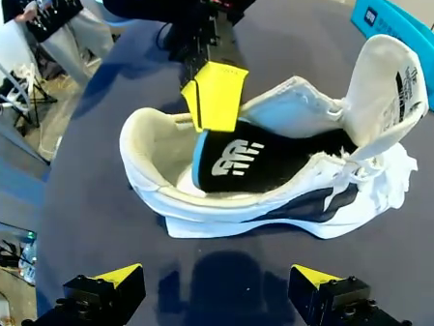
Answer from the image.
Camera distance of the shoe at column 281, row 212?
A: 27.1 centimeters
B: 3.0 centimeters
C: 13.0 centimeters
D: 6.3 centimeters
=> C: 13.0 centimeters
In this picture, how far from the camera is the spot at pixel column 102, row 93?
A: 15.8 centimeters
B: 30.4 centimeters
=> B: 30.4 centimeters
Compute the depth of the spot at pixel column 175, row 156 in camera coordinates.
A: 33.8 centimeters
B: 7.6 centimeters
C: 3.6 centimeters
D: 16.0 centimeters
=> D: 16.0 centimeters
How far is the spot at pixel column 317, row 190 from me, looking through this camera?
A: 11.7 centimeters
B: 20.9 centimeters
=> A: 11.7 centimeters
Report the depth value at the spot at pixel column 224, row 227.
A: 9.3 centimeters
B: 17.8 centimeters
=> B: 17.8 centimeters
